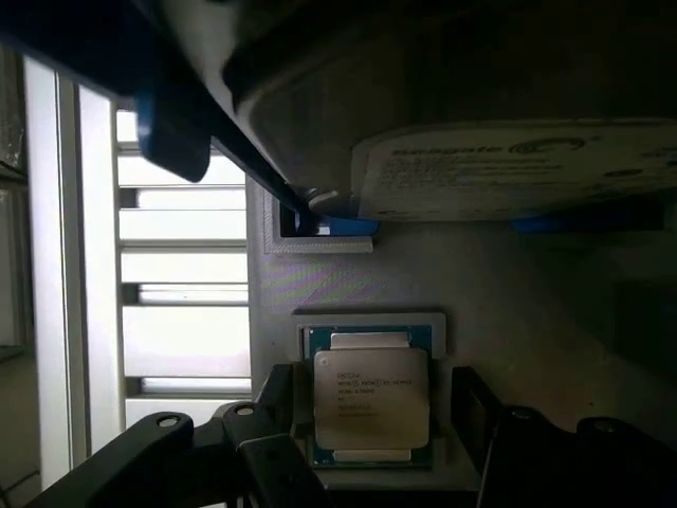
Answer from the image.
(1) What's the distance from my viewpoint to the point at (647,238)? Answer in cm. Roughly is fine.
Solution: Its depth is about 13 cm.
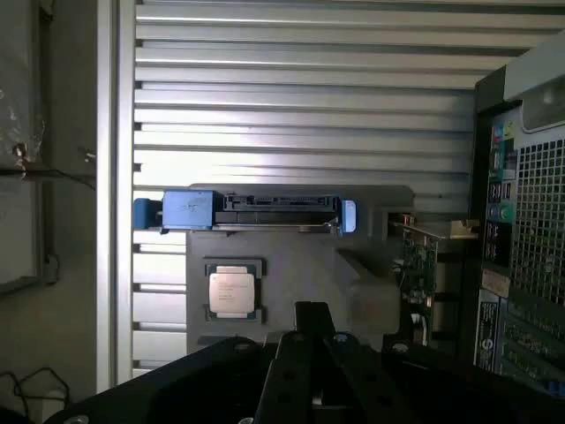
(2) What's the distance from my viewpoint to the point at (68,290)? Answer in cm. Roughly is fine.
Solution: Its depth is about 118 cm.
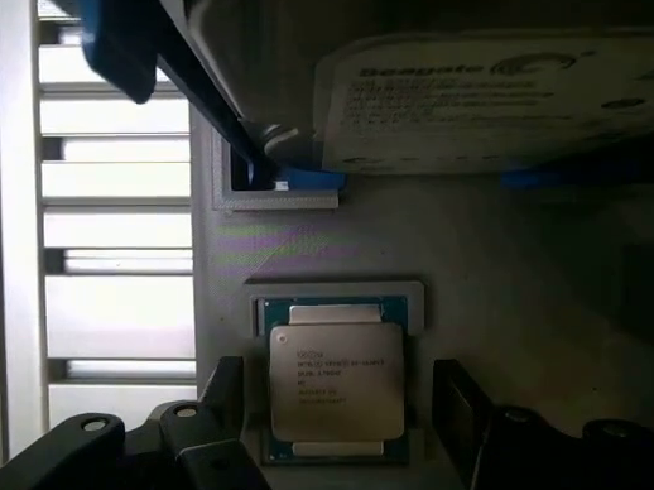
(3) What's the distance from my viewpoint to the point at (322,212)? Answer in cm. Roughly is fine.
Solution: Its depth is about 17 cm.
